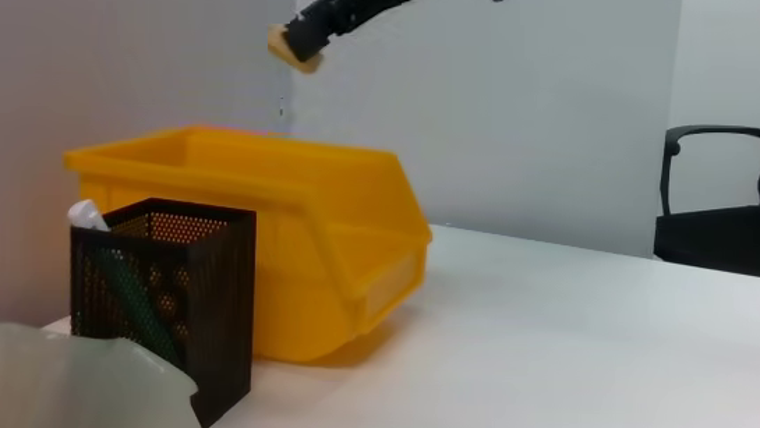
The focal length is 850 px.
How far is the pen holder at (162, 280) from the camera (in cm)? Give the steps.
Actual size ≈ 9.5 cm
Edge pixels: (71, 314), (251, 314)
Size in pixels = 251 - 71 = 180 px
Depth = focal length × actual size / size in pixels = 850 × 9.5 / 180 = 44.9 cm
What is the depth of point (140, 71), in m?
0.695
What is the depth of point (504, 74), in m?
0.879
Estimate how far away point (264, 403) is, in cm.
49.2
